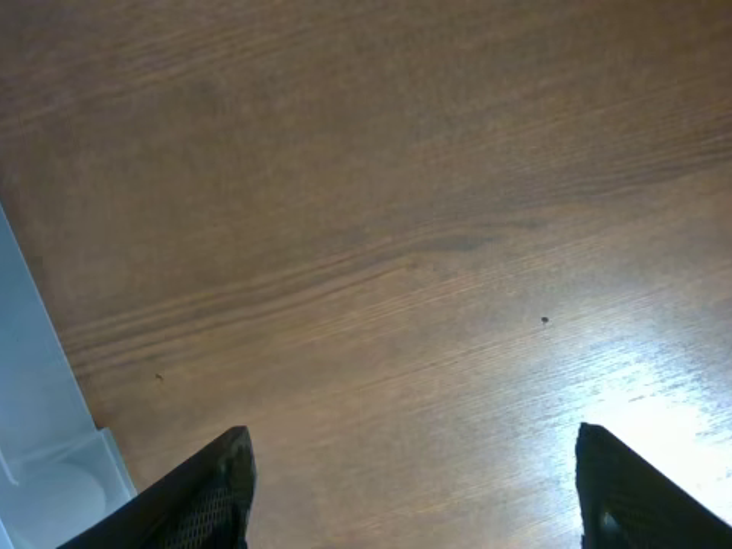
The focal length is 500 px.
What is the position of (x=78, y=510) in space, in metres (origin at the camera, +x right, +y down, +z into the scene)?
(-0.198, 0.163, 0.356)

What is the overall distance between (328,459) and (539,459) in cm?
15.8

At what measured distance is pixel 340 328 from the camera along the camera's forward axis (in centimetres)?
35.8

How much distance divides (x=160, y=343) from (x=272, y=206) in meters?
0.12

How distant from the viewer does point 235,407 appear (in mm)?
364

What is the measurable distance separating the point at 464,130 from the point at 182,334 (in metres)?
0.25

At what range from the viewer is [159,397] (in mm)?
364

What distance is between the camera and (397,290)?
356 mm

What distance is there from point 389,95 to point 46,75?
0.23 meters

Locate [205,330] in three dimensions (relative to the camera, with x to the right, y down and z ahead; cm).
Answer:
(-11.3, 3.9, 35.9)

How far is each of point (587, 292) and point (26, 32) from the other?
42.6cm

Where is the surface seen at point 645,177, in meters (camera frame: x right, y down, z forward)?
(0.205, -0.071, 0.347)

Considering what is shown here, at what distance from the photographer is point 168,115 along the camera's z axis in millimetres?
347

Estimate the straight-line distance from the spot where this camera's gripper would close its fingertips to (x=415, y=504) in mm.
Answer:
308

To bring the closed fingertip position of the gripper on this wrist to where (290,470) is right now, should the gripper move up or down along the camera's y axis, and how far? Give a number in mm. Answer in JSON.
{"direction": "down", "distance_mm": 109}

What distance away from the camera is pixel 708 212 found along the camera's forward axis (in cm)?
34.8

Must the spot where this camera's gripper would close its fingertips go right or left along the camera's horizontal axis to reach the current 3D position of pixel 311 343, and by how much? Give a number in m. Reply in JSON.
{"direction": "left", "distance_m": 0.045}

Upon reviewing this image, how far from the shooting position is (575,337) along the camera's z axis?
1.170ft

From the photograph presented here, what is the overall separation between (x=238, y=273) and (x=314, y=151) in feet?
0.33

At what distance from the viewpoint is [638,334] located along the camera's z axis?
356 mm

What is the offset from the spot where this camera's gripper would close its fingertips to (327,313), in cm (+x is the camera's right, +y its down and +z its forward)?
(-3.4, -0.7, 26.3)

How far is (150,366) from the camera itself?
36.2 centimetres
